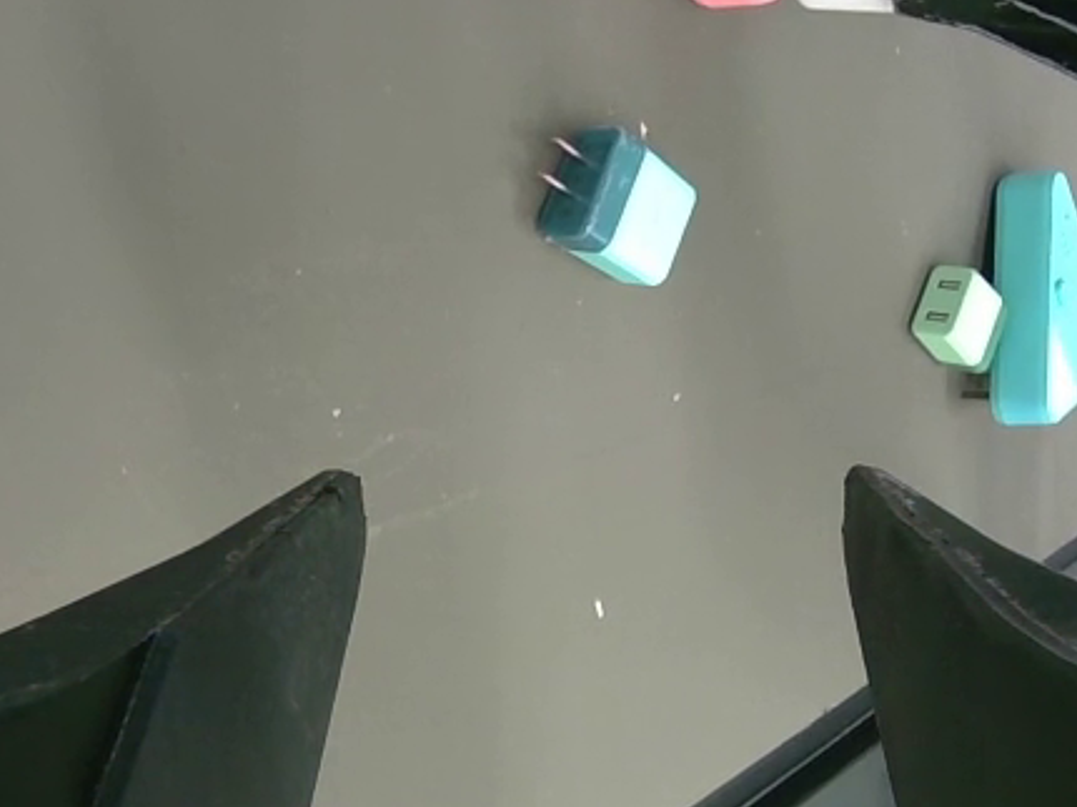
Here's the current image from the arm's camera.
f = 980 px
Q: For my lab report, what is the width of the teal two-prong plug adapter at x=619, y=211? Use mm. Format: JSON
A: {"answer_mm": 54}
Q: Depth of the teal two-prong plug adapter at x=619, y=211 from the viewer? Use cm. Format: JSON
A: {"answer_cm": 33}
